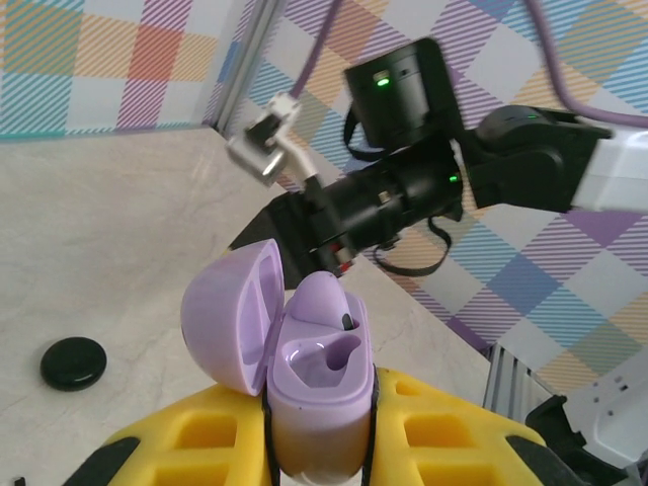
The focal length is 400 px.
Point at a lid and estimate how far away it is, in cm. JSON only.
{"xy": [233, 303], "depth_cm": 6.7}
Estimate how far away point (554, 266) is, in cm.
67.4
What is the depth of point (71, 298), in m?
0.40
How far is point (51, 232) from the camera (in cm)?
44.2
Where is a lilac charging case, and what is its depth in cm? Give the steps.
Position in the image: (250, 343)
Edges: (221, 258), (368, 443)
Size in pixels = √((368 − 221)² + (443 − 258)²) = 236 px
Real size ≈ 4.4 cm
Depth = focal length × real size ÷ size in pixels = 400 × 4.4 ÷ 236 = 7.5 cm
